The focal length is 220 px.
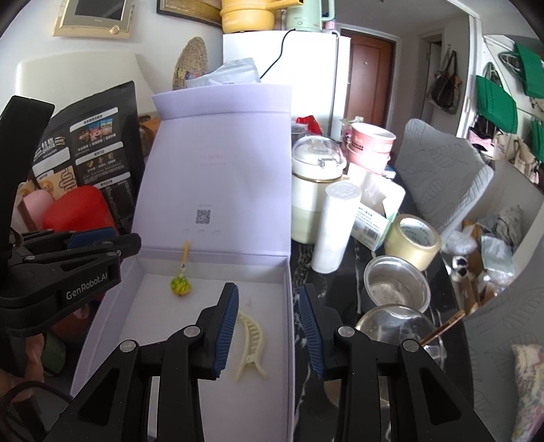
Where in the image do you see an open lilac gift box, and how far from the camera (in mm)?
[290,309], 212 mm

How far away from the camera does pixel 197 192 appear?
0.280m

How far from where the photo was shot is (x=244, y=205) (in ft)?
0.903

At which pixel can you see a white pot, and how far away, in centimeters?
(317, 187), 29.0 centimeters

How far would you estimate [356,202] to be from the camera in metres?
0.247

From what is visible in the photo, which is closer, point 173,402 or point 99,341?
point 173,402

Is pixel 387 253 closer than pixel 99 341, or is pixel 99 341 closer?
pixel 99 341

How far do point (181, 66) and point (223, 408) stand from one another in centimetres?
63.2

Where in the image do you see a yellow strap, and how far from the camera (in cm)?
(181,286), 25.6 cm

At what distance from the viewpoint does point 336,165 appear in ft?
0.891

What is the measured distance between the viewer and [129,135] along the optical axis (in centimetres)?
25.1

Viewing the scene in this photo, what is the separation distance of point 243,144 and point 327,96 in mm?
650

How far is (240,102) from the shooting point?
0.304 meters

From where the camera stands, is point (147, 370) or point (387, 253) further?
point (387, 253)

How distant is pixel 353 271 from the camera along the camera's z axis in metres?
0.319

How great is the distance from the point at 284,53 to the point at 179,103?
1.991 feet

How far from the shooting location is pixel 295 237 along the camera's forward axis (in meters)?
0.350

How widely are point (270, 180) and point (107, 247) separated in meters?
0.213

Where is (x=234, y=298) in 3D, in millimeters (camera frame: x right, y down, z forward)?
(-19, 40, 107)

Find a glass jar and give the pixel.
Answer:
(399, 327)

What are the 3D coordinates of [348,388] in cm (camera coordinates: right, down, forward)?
(2.4, 5.0, 4.9)

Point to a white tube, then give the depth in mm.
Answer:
(336, 227), 264 mm
